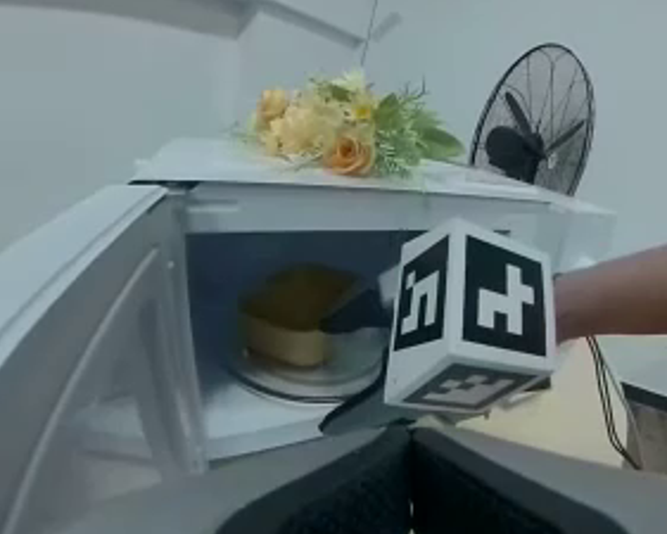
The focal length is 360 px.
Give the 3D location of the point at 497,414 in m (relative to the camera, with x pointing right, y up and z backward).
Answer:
(0.194, -0.184, -0.390)

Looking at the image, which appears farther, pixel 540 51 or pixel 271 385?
pixel 540 51

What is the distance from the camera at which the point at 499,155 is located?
1.212 metres

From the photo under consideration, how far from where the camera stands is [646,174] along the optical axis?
1.126 m

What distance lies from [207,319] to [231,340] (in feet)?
0.179

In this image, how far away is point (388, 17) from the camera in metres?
1.613

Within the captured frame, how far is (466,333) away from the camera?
140 mm

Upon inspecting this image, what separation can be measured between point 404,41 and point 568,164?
1.022 m

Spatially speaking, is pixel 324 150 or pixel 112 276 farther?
pixel 324 150

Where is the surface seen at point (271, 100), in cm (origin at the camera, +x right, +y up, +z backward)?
(-6.7, 16.9, -35.2)

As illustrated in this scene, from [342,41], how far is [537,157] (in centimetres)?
110.6

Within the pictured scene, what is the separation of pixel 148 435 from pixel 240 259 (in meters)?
0.375

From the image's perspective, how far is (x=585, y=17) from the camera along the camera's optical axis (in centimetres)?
109.6

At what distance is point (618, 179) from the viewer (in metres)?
1.208

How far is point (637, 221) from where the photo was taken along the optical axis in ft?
3.939

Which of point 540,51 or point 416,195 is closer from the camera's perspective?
point 416,195

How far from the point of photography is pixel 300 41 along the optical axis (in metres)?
1.426

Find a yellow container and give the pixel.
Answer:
(286, 316)
